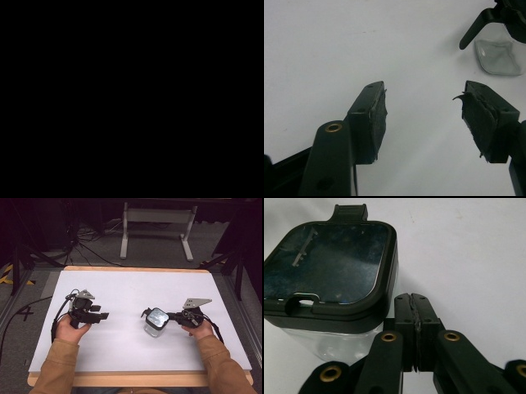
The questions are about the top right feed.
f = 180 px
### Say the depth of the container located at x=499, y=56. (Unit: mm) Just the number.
273

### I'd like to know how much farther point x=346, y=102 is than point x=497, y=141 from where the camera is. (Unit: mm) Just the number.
138

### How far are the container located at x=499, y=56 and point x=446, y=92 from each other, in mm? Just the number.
120

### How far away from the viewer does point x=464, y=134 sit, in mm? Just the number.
208

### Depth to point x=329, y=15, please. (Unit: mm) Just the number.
271

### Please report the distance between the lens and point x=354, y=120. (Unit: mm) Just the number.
78

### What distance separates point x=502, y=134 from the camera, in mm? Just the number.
73

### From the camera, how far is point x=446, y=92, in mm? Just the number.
233

